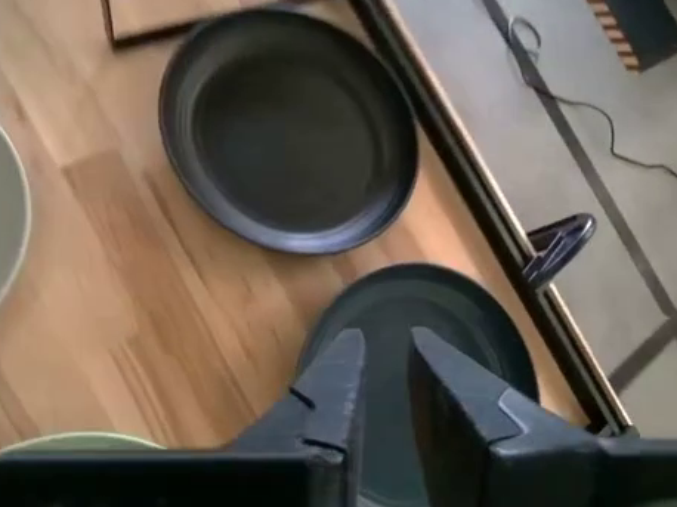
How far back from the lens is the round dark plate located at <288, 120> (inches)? About 14.7 in from the camera.
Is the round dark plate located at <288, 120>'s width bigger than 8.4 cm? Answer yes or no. yes
